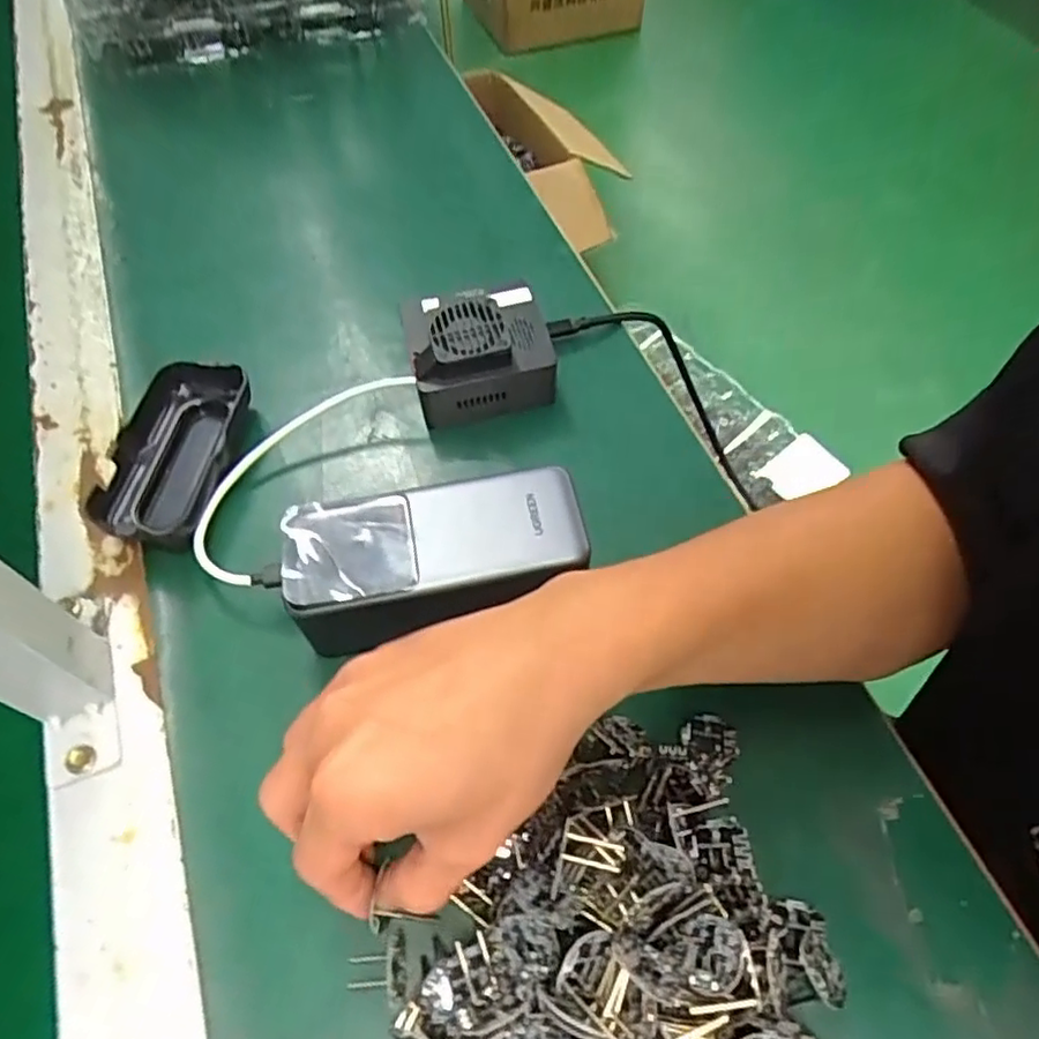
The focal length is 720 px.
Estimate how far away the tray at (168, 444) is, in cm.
38.3
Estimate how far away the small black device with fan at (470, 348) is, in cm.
40.7
